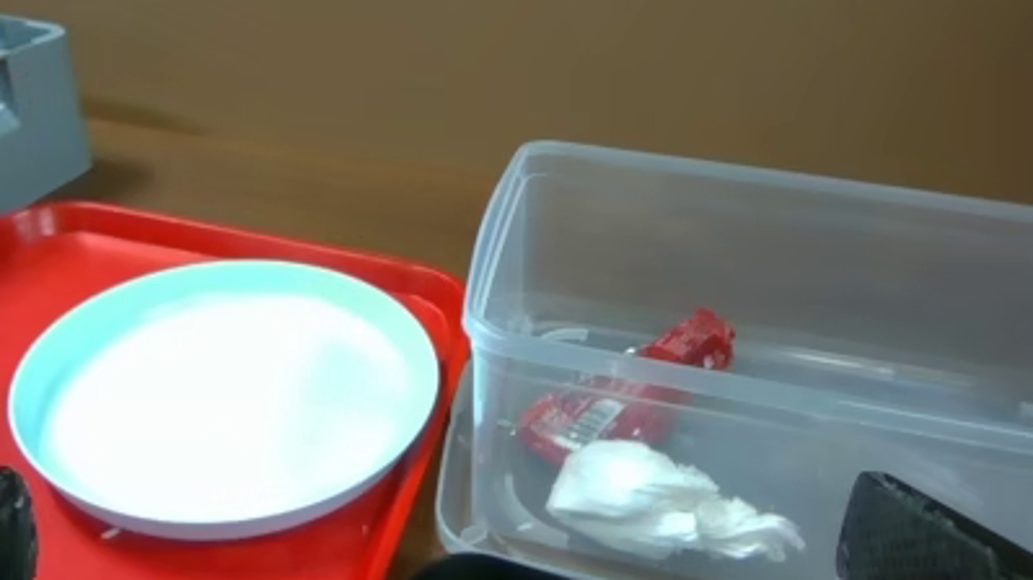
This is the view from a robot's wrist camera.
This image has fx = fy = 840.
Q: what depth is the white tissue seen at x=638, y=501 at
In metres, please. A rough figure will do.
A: 0.29 metres.
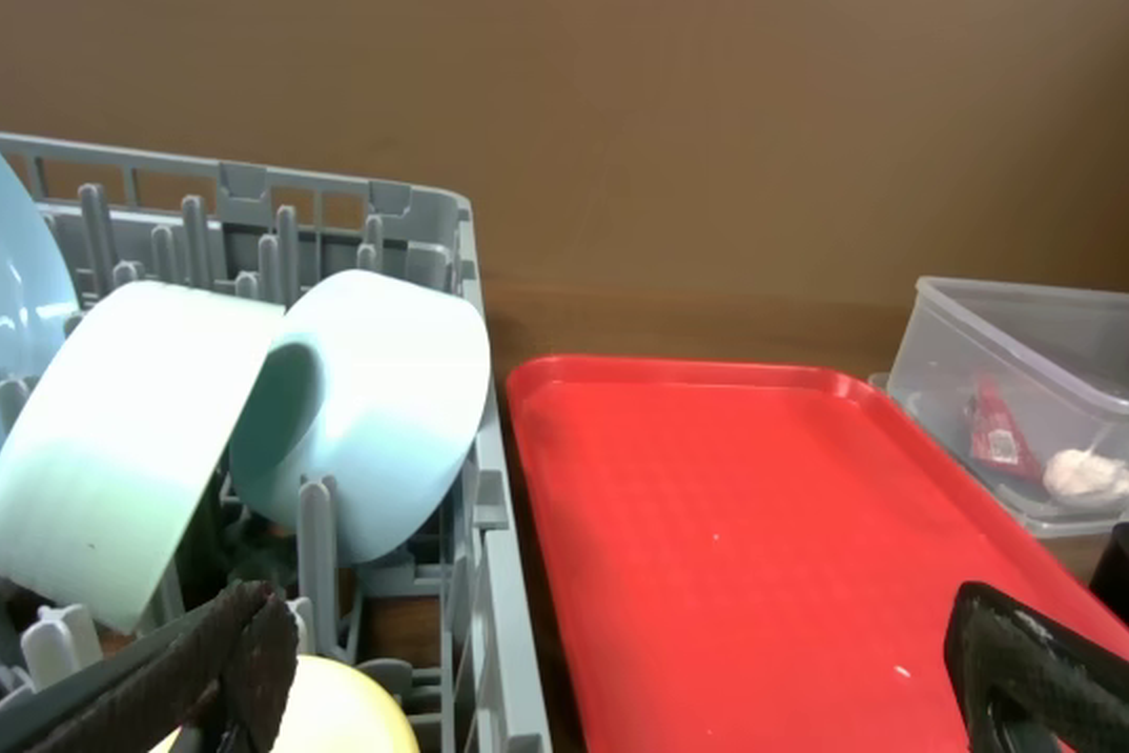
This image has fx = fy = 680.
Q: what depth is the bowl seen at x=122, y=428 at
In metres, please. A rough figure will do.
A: 0.19 metres.
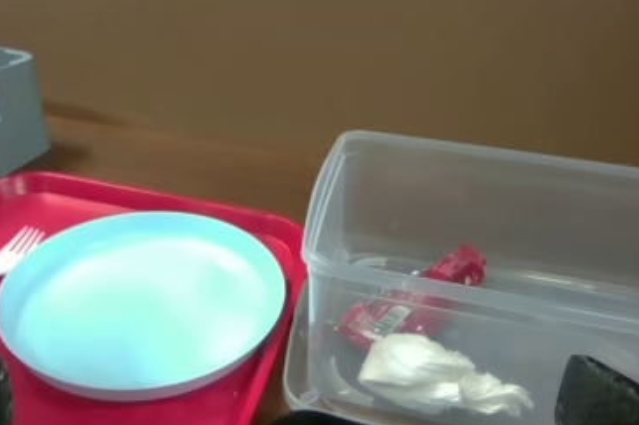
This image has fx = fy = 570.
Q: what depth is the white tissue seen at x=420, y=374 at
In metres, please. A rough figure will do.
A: 0.29 metres.
